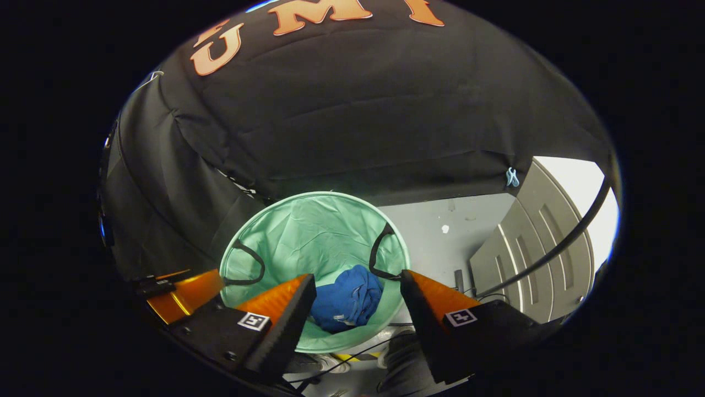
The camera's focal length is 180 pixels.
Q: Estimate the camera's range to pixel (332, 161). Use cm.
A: 81.2cm.
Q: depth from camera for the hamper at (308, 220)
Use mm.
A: 473mm.
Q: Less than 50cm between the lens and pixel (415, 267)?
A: No.
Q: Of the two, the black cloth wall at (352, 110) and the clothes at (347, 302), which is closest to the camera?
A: The clothes.
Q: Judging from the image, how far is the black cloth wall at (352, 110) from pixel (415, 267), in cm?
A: 78.4cm.
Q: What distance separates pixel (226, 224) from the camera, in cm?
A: 77.5cm.
